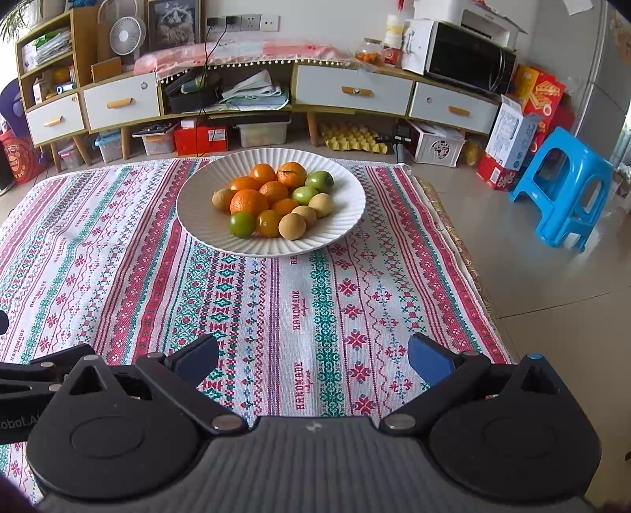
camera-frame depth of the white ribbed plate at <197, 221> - 29 cm.
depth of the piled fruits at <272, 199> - 32 cm.
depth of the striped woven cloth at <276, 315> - 26 cm.
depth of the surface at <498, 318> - 69 cm.
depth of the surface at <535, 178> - 104 cm.
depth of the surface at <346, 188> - 34 cm.
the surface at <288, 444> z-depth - 5 cm.
